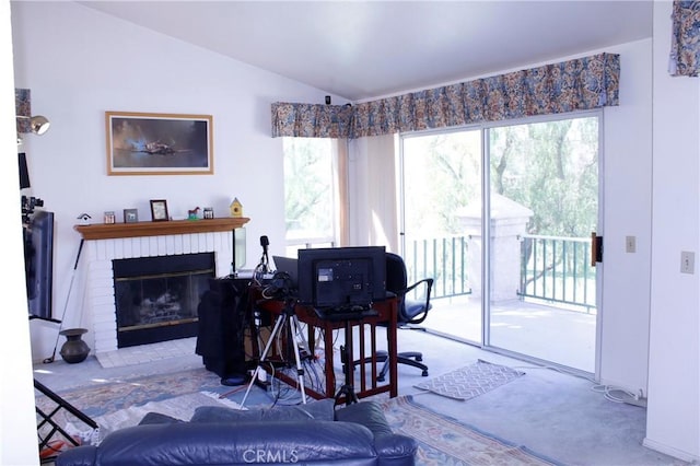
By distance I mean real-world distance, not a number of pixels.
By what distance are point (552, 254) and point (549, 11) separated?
199 centimetres

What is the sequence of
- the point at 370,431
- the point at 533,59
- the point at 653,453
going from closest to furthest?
the point at 370,431, the point at 653,453, the point at 533,59

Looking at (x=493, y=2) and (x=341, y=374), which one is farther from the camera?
(x=341, y=374)

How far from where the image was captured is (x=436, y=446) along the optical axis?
3352 mm

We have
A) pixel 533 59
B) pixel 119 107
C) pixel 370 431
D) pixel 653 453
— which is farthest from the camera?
pixel 119 107

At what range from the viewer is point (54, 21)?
16.9 ft

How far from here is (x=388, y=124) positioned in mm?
6027

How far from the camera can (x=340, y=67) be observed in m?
5.62

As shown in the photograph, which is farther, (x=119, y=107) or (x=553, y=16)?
(x=119, y=107)

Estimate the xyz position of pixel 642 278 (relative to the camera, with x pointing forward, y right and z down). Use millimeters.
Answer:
(4012, 1950, 303)

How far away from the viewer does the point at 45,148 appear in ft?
16.8

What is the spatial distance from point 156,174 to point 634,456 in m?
4.52

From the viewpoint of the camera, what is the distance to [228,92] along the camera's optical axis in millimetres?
5988

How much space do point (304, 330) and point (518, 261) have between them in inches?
83.7

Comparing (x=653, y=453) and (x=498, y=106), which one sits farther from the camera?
(x=498, y=106)

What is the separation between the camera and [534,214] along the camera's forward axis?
4.94 metres

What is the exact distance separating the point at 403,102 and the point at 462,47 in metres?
1.27

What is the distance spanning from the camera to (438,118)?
17.8ft

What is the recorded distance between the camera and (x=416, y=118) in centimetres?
568

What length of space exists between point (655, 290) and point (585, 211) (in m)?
1.35

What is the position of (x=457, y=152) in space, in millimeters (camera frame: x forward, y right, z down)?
(5574, 998, -745)

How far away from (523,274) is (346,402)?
7.25 ft

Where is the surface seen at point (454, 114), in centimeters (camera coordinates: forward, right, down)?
(523, 91, -103)
